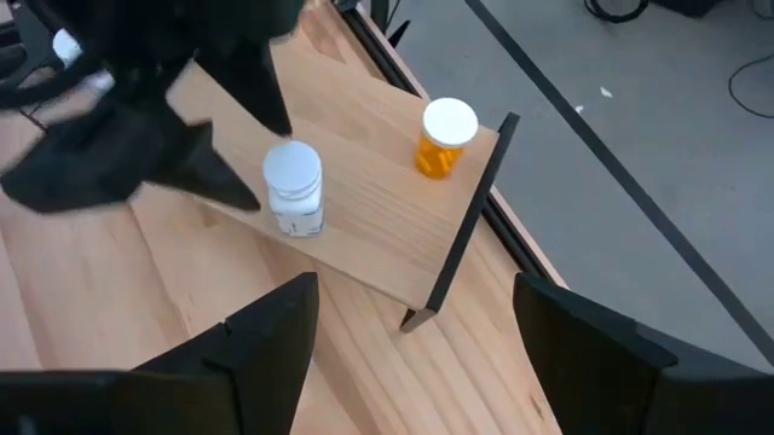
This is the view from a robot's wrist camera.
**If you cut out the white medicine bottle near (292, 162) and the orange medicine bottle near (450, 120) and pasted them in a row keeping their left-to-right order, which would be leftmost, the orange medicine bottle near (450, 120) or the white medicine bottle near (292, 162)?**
the white medicine bottle

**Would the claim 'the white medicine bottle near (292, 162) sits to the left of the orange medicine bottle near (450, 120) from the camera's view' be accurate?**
yes

